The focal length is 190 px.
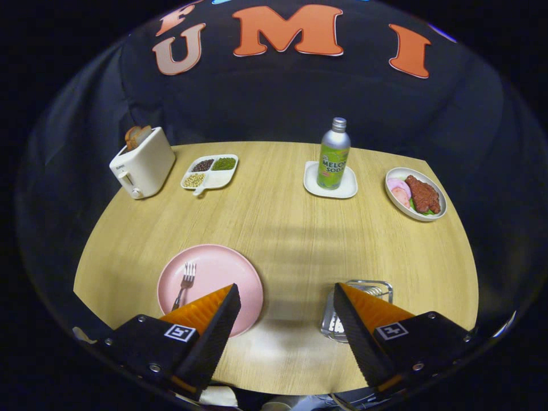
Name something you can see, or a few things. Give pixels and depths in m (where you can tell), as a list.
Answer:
- table (282,228): 0.381 m
- pink plate (214,271): 0.315 m
- metal fork (184,283): 0.293 m
- soda bottle (334,154): 0.352 m
- white toaster (142,162): 0.410 m
- wire cutlery holder (368,288)

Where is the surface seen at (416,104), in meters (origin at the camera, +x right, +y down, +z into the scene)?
(0.486, -0.422, 0.412)

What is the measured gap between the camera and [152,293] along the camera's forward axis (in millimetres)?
280

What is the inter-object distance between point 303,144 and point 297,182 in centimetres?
23.1

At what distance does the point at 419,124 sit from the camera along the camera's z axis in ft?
1.558

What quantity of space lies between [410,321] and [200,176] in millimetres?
554

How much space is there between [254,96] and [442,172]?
34.56 inches

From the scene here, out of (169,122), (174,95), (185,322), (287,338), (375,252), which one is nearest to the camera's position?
(185,322)

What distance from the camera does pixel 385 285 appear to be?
26.3 cm

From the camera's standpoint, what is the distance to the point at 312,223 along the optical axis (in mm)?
382

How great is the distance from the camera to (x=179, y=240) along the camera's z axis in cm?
37.6

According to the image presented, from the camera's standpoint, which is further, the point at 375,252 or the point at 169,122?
the point at 169,122

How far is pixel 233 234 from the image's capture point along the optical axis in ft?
1.245

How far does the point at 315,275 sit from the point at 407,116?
679 mm

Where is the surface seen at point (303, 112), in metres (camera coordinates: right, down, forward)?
(0.099, -0.389, 0.593)

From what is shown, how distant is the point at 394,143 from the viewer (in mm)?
585

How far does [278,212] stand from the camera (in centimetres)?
41.2
